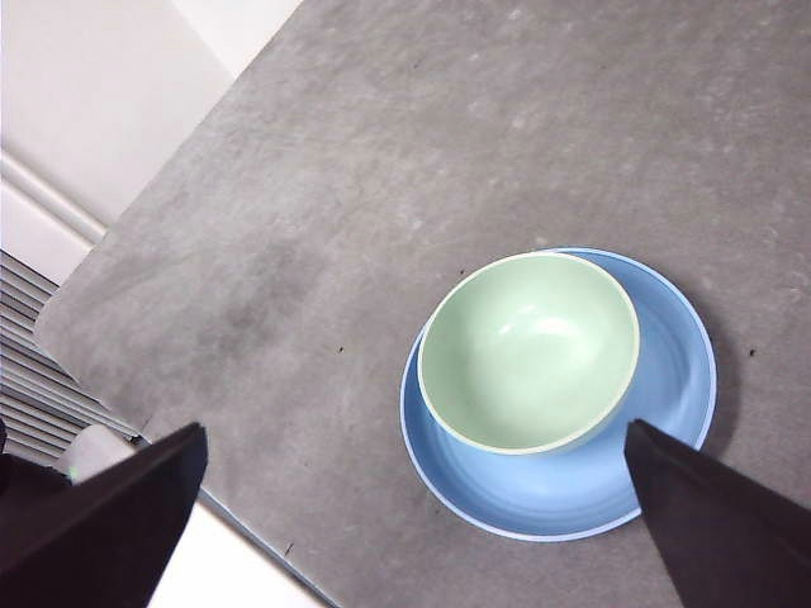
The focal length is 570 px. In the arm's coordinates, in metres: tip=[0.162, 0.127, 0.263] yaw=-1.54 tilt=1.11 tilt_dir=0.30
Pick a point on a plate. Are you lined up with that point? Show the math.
Plate: pixel (670, 367)
Spot straight below the gripper: below the picture
Error right in the picture ≈ 0.053 m
Error up in the picture ≈ 0.135 m
Picture right, in the arm's axes = (cos(yaw), sin(yaw)) = (cos(-1.54), sin(-1.54)) = (0.031, -1.000)
Picture up, in the arm's axes = (-sin(yaw), cos(yaw)) = (1.000, 0.031)
Move = error right * picture right + error up * picture up = 0.053 * (0.031, -1.000) + 0.135 * (1.000, 0.031) = (0.137, -0.049) m
Target = tip + move = (0.162, 0.127) + (0.137, -0.049) = (0.299, 0.078) m
Length of the move = sqrt(0.137^2 + (-0.049)^2) = 0.145 m
Lined up (within 0.02 m)? 0.145 >= 0.02, so no
